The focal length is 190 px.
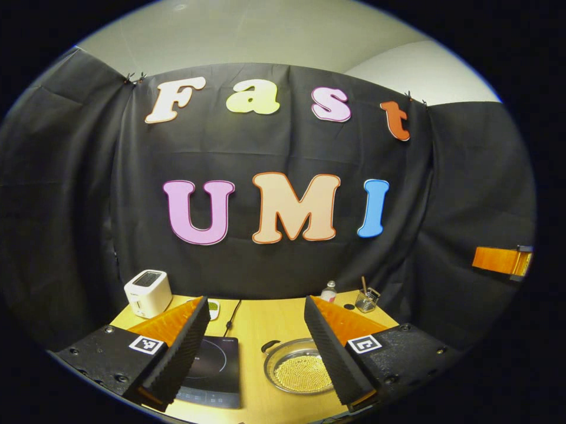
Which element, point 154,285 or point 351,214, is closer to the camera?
point 154,285

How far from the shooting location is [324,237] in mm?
734

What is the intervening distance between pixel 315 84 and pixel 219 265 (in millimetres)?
991

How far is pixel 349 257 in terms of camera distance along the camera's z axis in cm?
77.9

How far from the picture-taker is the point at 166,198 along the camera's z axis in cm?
63.8

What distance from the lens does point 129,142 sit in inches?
22.72

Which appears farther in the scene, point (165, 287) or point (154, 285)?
point (165, 287)

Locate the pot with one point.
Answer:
(298, 372)

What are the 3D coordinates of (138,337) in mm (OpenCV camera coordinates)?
(-70, 74, 53)

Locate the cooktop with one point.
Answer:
(215, 371)

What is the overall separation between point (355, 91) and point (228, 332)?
4.187 feet

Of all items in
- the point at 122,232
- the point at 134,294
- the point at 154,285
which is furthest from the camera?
the point at 122,232

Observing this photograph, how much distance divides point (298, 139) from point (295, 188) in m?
0.218

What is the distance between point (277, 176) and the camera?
0.670 metres

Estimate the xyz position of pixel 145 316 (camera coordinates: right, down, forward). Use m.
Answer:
(-0.487, 0.444, 0.452)

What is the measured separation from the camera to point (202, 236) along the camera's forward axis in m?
0.672

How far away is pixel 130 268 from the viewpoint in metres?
0.620

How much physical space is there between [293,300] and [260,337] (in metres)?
0.295

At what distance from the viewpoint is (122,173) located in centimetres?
59.1

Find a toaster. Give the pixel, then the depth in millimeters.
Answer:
(147, 292), 476 millimeters
